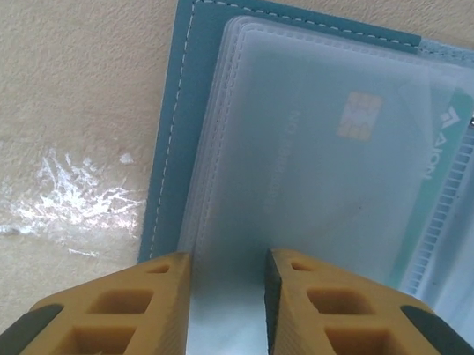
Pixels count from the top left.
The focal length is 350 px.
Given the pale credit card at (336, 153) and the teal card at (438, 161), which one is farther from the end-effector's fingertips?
the teal card

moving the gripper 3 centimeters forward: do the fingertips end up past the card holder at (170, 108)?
yes

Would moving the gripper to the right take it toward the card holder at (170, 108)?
no

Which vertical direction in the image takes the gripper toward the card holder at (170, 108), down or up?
up

